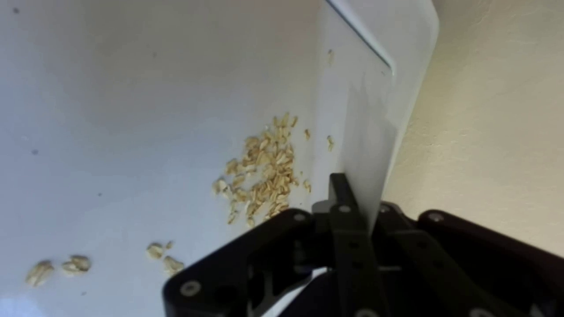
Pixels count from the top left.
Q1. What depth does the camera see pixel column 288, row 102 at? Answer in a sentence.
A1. The camera sees pixel column 288, row 102 at a depth of 7.5 inches.

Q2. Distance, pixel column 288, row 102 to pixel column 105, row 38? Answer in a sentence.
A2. The distance of pixel column 288, row 102 from pixel column 105, row 38 is about 4.1 inches.

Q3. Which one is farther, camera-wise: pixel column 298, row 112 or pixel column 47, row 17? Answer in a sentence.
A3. Seen from the camera, of pixel column 298, row 112 and pixel column 47, row 17 the further one is pixel column 298, row 112.

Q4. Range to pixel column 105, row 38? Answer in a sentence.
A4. The camera sees pixel column 105, row 38 at a depth of 4.2 inches.

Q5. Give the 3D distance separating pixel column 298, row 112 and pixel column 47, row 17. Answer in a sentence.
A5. Taking depth into account, pixel column 298, row 112 and pixel column 47, row 17 are 5.3 inches apart.

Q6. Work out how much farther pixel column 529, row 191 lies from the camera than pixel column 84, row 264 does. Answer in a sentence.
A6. The camera's distance to pixel column 529, row 191 is greater than its distance to pixel column 84, row 264 by 9.8 inches.

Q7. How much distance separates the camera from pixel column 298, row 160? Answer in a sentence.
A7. The distance between the lens and pixel column 298, row 160 is 8.6 inches.

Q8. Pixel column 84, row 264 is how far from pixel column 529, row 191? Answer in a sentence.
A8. The actual distance between pixel column 529, row 191 and pixel column 84, row 264 is close to 17.2 inches.

